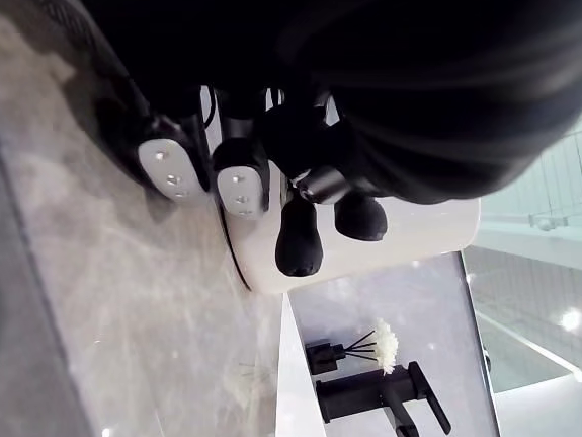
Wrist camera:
[request] For this image, determine the depth of the surface at (190, 282). Give it in m.
[reply] 0.104 m
[request] At what distance from the camera does the surface at (327, 230) appear? Give it in m.
[reply] 0.164 m
[request] Depth of the surface at (250, 184) from the viewer? Give it in m.
[reply] 0.094 m
